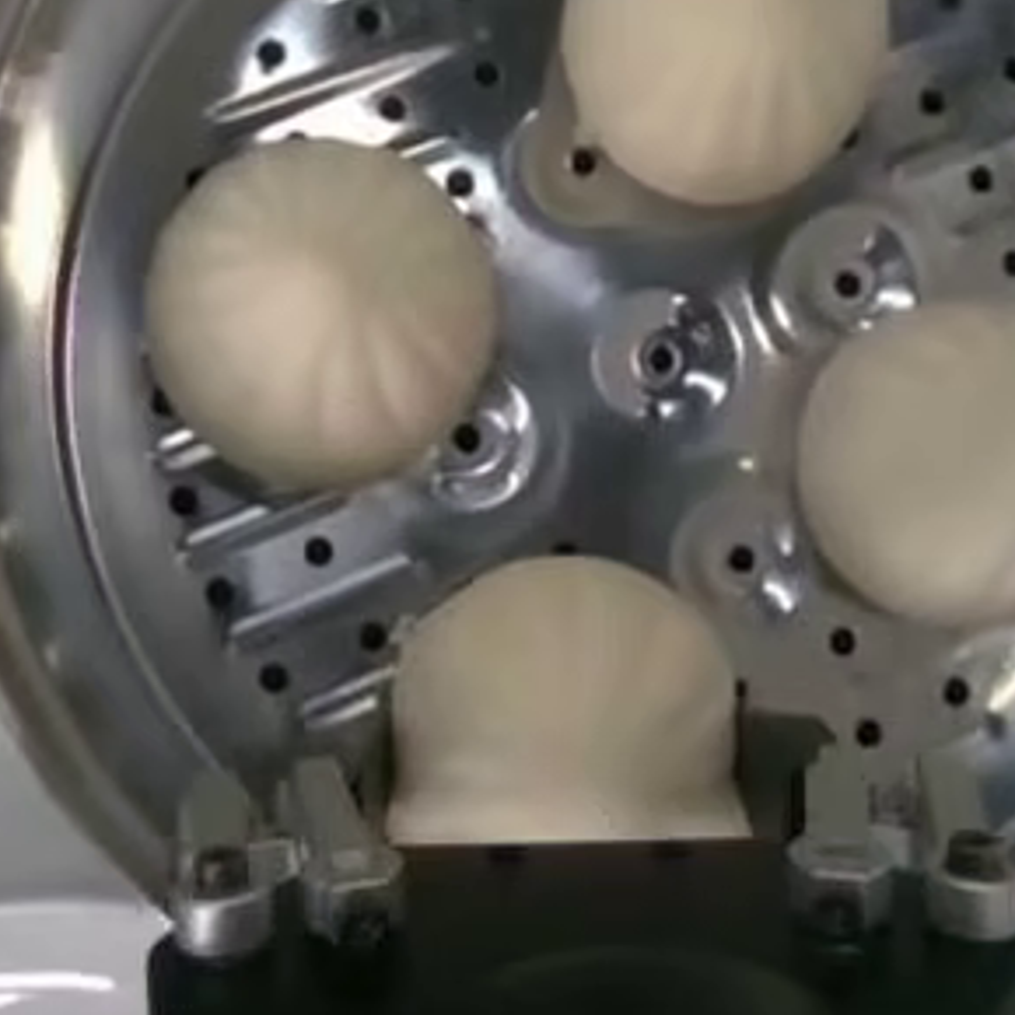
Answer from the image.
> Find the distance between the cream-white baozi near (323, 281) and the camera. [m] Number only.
0.221
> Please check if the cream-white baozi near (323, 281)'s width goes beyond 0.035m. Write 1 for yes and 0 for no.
1
